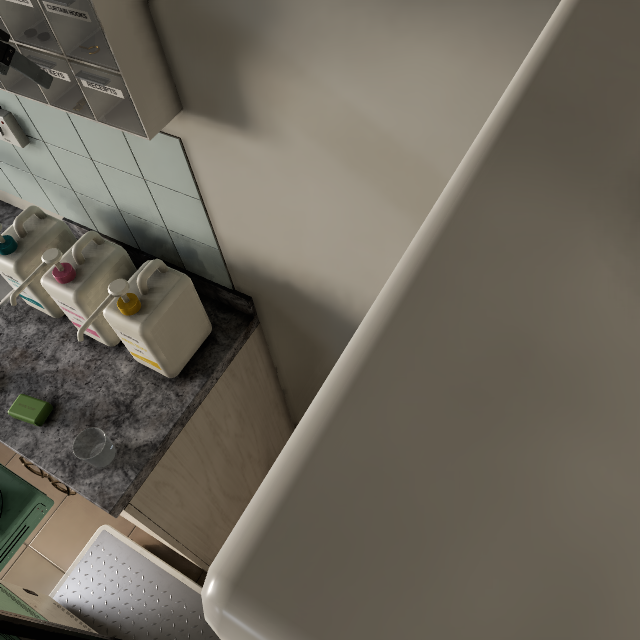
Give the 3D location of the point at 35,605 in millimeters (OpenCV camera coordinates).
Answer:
(-738, 741, 1477)

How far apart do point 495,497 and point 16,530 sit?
32.03 inches

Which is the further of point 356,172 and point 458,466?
point 356,172

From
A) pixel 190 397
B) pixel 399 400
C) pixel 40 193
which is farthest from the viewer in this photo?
pixel 40 193

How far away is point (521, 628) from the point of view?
14.9cm

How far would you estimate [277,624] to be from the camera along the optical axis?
0.156 meters

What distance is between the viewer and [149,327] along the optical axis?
3.839 feet

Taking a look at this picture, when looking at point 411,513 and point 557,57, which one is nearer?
point 411,513

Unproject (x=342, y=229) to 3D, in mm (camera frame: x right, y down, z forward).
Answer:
(39, -155, 977)

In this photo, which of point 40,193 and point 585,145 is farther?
point 40,193

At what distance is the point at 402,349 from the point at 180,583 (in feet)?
5.906

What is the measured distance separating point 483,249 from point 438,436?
0.263 ft

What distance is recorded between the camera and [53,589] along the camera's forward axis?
177.3cm

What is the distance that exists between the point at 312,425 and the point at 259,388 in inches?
56.79

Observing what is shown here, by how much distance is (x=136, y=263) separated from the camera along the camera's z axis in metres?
1.545

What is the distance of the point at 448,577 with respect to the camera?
15.7 cm

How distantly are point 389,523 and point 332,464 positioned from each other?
25 millimetres

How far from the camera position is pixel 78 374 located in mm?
1373

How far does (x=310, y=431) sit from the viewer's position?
18.7cm

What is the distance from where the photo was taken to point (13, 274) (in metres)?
1.321

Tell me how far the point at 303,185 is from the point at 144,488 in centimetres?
76.6

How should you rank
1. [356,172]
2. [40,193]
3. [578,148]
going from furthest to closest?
[40,193], [356,172], [578,148]

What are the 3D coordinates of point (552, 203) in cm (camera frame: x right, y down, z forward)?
(9.4, -4.7, 23.1)
